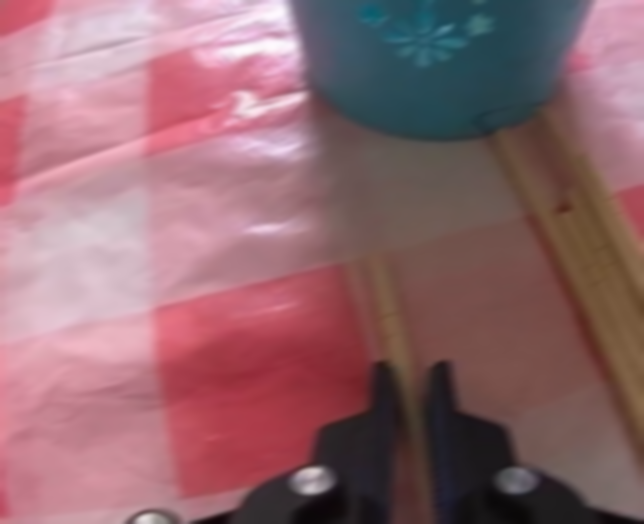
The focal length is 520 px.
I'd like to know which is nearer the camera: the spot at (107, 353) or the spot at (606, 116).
The spot at (107, 353).
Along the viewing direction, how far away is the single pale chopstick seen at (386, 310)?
13.9 cm.
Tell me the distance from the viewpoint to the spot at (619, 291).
13.0 cm.
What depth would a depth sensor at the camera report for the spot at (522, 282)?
13.8 cm.
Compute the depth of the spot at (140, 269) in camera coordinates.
15.2 cm.
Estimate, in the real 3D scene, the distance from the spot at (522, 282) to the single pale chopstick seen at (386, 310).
3.9 cm.
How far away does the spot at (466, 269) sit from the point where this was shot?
14.2 cm.
